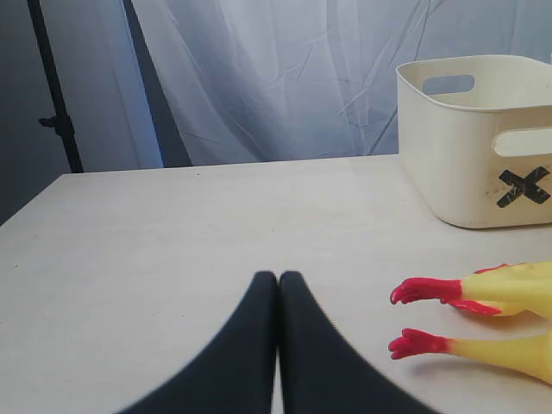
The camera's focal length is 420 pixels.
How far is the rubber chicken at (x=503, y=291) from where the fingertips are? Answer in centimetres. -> About 31 centimetres
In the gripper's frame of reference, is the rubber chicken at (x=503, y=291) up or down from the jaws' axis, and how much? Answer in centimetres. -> Down 13 centimetres
